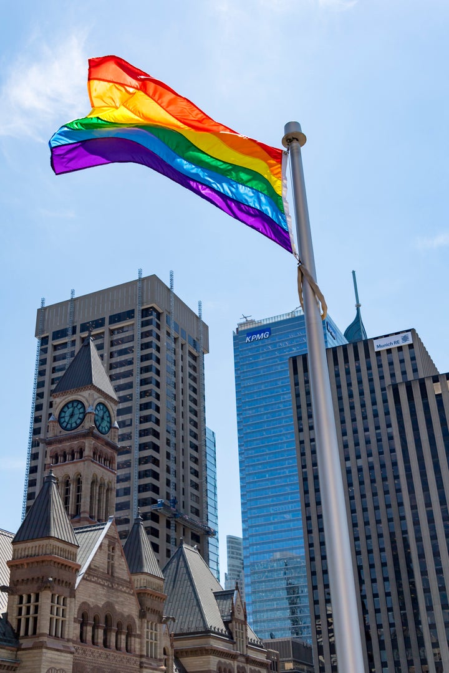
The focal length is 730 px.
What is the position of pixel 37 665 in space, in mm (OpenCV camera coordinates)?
(-11798, 20780, 46000)

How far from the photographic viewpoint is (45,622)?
47219 mm

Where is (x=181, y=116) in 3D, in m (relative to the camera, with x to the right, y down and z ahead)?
(-1.48, -7.49, 24.80)

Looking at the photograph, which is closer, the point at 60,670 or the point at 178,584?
the point at 60,670

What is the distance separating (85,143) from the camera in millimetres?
26375

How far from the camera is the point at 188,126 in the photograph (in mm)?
24562

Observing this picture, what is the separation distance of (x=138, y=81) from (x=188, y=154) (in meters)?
3.57

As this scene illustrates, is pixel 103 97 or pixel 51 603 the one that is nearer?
pixel 103 97

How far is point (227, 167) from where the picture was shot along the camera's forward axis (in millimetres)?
23469

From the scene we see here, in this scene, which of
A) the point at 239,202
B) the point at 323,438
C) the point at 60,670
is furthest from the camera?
the point at 60,670

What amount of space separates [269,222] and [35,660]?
120ft

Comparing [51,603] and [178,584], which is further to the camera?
[178,584]

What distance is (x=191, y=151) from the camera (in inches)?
964

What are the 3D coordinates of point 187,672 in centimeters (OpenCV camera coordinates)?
(-347, 3148, 6812)

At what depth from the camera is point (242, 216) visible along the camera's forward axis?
2302 centimetres

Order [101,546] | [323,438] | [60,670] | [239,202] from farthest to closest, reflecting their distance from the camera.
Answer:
[101,546], [60,670], [239,202], [323,438]

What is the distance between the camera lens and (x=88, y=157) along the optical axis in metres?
26.5

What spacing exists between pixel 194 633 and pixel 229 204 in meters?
57.3

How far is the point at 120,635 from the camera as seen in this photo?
55875 millimetres

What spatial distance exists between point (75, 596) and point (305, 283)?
39.1 meters

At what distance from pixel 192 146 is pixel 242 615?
66.1 meters

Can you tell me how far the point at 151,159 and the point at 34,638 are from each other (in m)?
34.5

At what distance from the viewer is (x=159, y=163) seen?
2572cm
